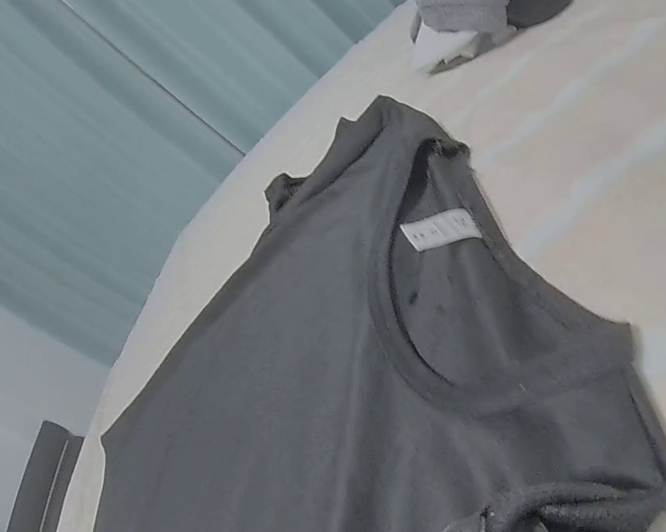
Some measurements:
Query: Can you tell how far point (225, 22) is from the camera, in cm? Round it.
Result: Depth: 145 centimetres.
Query: Tell me by how much point (396, 251) is farther from the camera than point (594, 368). Measure in cm. Round it.
Result: Something like 12 centimetres.
Query: what is distance of point (290, 243) to the camera
Measure in cm. Round it.
Result: Looks like 38 centimetres.
Query: In terms of depth, which comes first from the camera: point (615, 126) or point (328, 162)?
Result: point (615, 126)
Query: Camera distance of point (375, 433), in cm? Round it.
Result: I'd say 15 centimetres.
Query: Report the point-to-point distance between point (396, 251) and point (615, 126). Measure in cm. Round it.
Result: Just about 12 centimetres.
Query: Measure how far point (594, 368) and point (290, 243) are from each other. Measure in cm. Round it.
Result: 31 centimetres or so.
